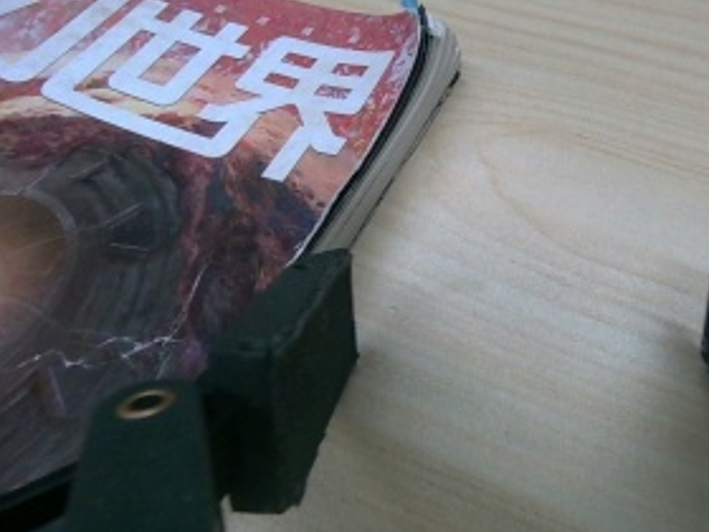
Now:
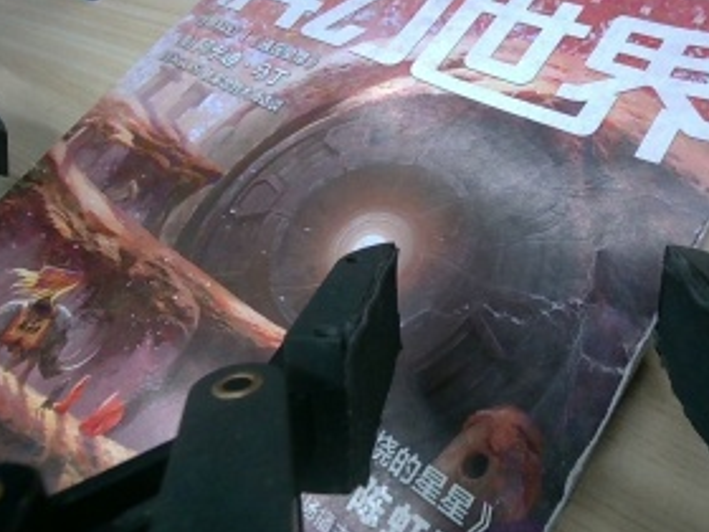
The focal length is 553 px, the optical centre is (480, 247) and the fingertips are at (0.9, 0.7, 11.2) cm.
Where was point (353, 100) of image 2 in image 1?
out of view
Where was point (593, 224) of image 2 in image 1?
[201, 249]
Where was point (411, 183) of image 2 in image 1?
[10, 216]
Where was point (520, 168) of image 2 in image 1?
[139, 195]
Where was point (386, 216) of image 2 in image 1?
out of view
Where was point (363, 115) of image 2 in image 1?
out of view
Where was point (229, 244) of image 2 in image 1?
out of view
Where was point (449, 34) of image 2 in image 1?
[97, 51]
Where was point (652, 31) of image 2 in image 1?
[308, 51]
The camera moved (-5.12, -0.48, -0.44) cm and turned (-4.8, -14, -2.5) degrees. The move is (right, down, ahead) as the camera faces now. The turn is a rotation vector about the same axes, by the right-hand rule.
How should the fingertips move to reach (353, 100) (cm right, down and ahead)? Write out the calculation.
Match in image 1: out of view, so can't triangulate
Depth by eye ≈ 15.6 cm
Right of the camera = (x - centre x) · depth / focal length = (353 - 480) · 15.6 / 553 = -3.6 cm
Down from the camera = (y - centre y) · depth / focal length = (100 - 247) · 15.6 / 553 = -4.1 cm
From the fingertips = (right, down, depth) - fingertips = (-3.6, -4.1, 15.6) - (0.9, 0.7, 11.2) = (-4.5, -4.8, 4.4) cm
If I closed now, would that point be between the fingertips? no
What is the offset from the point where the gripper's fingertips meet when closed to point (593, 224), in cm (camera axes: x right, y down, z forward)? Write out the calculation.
Match in image 1: (201, 249)
Lens distortion: small
Corrected for the turn = (201, 249) rotated by (4.8, 14, 2.5) degrees = (355, 196)
Parallax in x = 355 - 593 = -238 px
Pixels from centre = 355 - 480 = -125 px
Depth = (focal length · move right - pixels from centre · move ahead) / parallax = (553 · (-5.12) - (-125) · (-0.44)) / (-238) = (-2831.36 - 55) / (-238) = -2886.36 / (-238) = 12.1 cm
Right of the camera = (x - centre x) · depth / focal length = (593 - 480) · 12.1 / 553 = 2.5 cm
Down from the camera = (y - centre y) · depth / focal length = (224 - 247) · 12.1 / 553 = -0.5 cm
From the fingertips = (right, down, depth) - fingertips = (2.5, -0.5, 12.1) - (0.9, 0.7, 11.2) = (1.6, -1.2, 0.9) cm
If I closed now, would that point be between the fingertips? maybe
